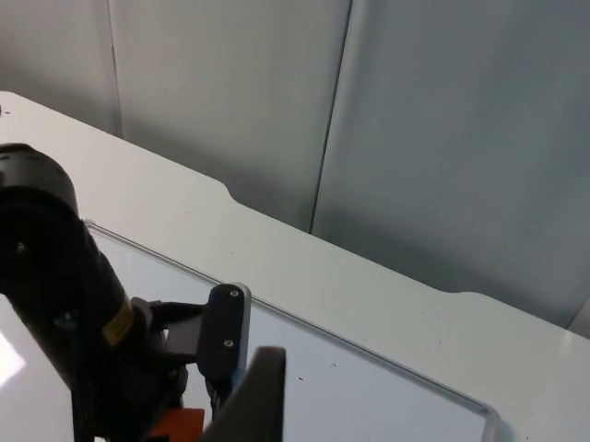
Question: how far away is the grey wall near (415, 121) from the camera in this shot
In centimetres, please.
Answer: 71.1 centimetres from the camera.

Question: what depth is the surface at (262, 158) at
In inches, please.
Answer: I'd estimate 34.8 inches.

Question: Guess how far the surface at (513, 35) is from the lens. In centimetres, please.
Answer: Estimated at 59.8 centimetres.

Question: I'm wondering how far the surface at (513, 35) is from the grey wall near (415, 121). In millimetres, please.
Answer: It's about 153 millimetres.

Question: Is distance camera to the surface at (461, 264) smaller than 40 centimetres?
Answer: No

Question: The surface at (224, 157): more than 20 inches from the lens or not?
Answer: Yes

